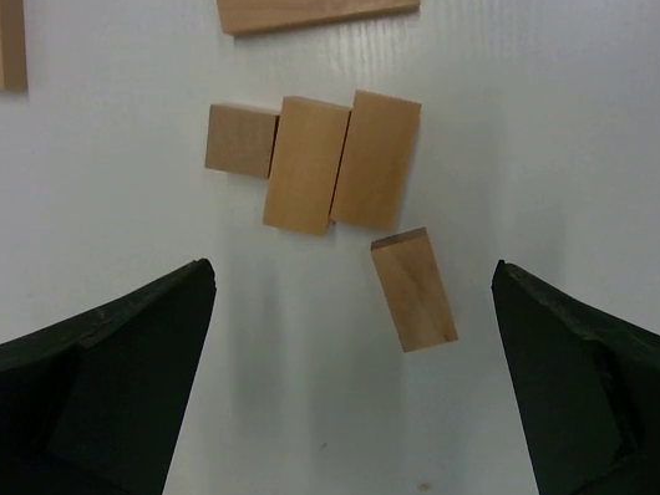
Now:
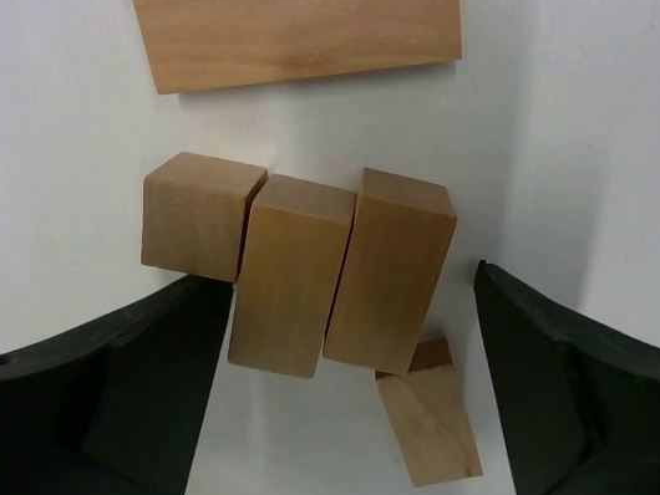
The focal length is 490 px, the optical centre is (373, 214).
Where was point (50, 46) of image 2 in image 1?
[151, 9]
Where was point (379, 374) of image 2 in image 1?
[373, 246]
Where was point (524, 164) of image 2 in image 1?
[471, 85]
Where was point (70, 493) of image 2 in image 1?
on the gripper
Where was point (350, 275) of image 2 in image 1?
[349, 150]
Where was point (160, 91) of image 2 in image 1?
[224, 31]
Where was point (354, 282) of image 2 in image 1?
[351, 156]
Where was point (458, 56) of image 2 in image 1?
[417, 1]
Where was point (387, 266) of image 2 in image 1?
[374, 142]
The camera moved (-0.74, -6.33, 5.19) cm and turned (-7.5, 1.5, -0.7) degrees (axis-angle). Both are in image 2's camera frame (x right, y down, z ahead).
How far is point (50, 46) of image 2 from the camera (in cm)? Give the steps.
In image 1: (151, 9)
Lens distortion: small
Corrected for the turn = (151, 9) rotated by (7.5, -1.5, 0.7) degrees = (123, -78)
Disparity in y = -78 - 46 = -124 px
Pixels from centre = -78 - 214 = -292 px
Depth = (focal length · move down - pixels from centre · move ahead) / disparity = (490 · (-6.33) - (-292) · 5.19) / (-124) = (-3101.7 - (-1515.48)) / (-124) = -1586.22 / (-124) = 12.8 cm
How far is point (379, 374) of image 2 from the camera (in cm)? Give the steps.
In image 1: (373, 246)
Lens distortion: small
Corrected for the turn = (373, 246) rotated by (7.5, -1.5, 0.7) degrees = (360, 182)
Disparity in y = 182 - 374 = -192 px
Pixels from centre = 182 - 214 = -32 px
Depth = (focal length · move down - pixels from centre · move ahead) / disparity = (490 · (-6.33) - (-32) · 5.19) / (-192) = (-3101.7 - (-166.08)) / (-192) = -2935.62 / (-192) = 15.3 cm
